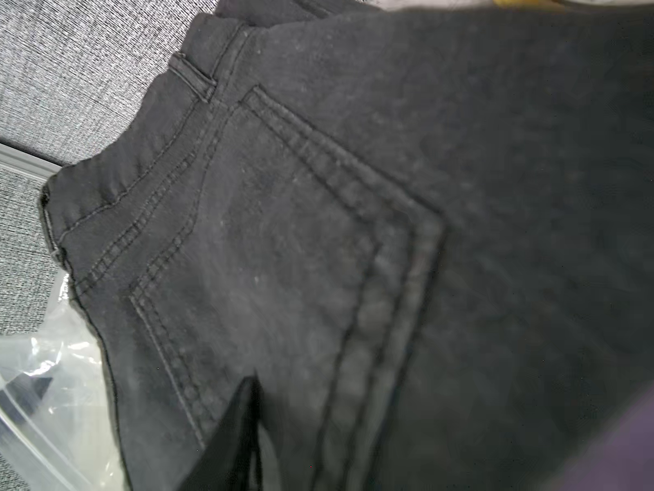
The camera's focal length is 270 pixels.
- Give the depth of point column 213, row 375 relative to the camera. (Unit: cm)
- 10.0 cm
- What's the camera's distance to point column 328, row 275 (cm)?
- 7.0 cm
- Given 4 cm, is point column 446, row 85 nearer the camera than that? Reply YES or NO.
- NO
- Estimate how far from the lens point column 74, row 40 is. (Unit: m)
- 0.385 m
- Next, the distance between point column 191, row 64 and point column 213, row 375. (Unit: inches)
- 6.0 in
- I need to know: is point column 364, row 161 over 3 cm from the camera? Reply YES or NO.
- YES
